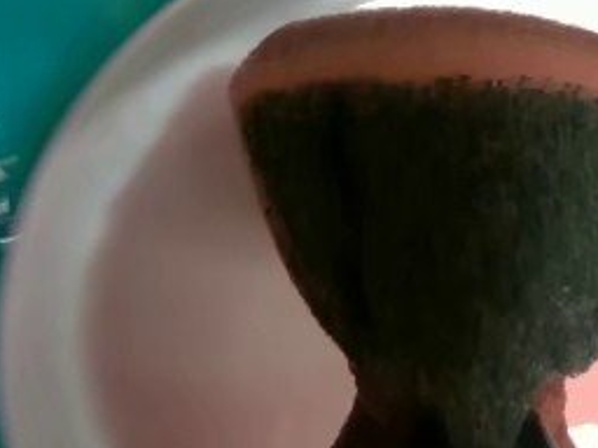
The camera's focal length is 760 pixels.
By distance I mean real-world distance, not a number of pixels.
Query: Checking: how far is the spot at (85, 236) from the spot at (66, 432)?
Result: 2 in
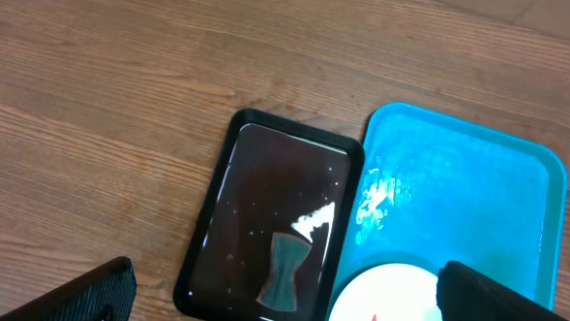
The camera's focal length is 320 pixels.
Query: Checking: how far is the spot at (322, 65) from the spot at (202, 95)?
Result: 7 in
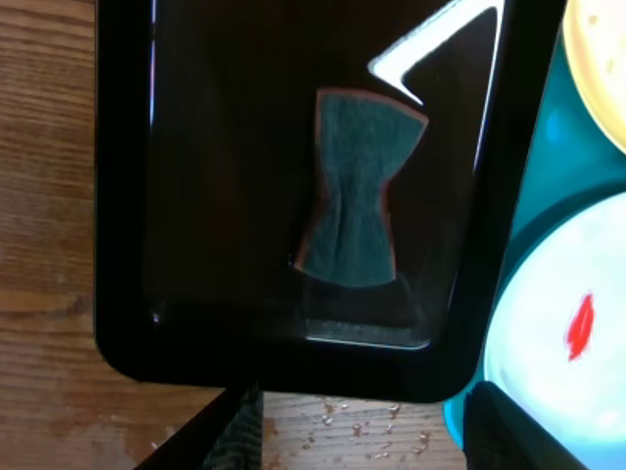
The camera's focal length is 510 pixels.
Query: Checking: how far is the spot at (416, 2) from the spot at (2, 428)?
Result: 13 in
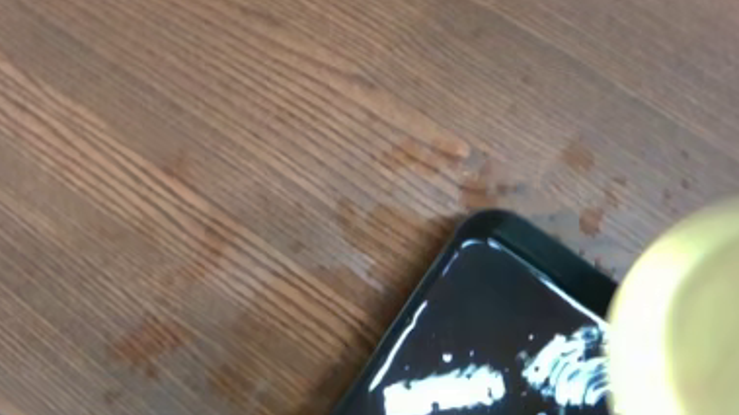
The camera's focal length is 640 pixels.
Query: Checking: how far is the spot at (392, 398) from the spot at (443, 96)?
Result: 7 in
